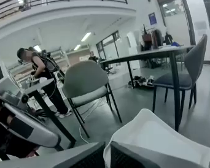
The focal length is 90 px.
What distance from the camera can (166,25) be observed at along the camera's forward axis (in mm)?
2883

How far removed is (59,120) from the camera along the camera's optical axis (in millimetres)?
1530

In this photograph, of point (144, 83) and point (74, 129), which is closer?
point (74, 129)

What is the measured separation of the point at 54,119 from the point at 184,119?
1.287 m

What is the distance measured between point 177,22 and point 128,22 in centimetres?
212.7

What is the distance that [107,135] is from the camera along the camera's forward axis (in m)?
0.899

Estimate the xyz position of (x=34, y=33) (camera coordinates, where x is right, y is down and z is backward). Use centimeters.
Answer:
(-245.4, -184.5, -272.8)

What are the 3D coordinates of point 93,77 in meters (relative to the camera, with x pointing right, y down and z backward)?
(-0.096, -0.055, -0.792)

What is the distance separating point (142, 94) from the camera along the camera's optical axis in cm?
156.8

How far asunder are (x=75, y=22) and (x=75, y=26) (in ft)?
1.097

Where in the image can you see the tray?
(162,137)

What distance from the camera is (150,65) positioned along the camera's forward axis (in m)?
3.428

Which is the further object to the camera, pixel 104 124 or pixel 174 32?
pixel 174 32

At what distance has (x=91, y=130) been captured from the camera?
1048 mm

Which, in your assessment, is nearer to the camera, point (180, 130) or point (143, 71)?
point (180, 130)

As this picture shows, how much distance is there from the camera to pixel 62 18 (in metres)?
2.452

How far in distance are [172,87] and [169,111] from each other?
44.0 cm

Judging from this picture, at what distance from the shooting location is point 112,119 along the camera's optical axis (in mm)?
1134
